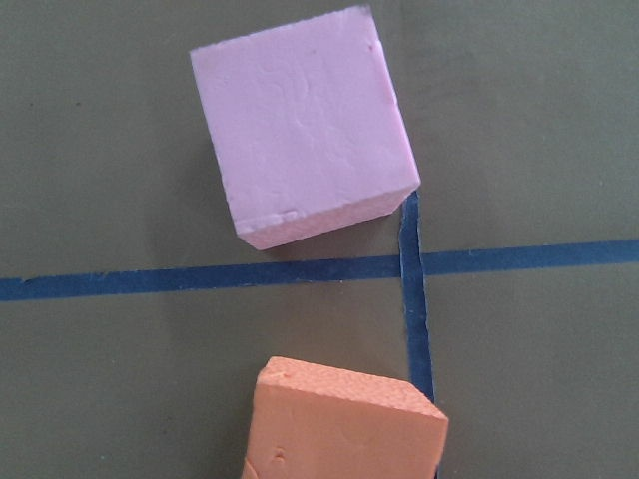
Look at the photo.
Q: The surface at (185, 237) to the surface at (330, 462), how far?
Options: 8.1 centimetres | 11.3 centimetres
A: 11.3 centimetres
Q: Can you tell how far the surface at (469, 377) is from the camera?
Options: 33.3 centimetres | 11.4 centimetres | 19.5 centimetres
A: 19.5 centimetres
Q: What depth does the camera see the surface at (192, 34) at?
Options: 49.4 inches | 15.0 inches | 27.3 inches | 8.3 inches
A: 8.3 inches
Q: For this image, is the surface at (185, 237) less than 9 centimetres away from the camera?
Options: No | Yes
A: No
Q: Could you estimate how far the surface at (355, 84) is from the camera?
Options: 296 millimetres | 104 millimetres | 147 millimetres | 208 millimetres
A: 147 millimetres
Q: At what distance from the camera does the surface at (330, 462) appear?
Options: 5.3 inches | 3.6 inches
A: 5.3 inches
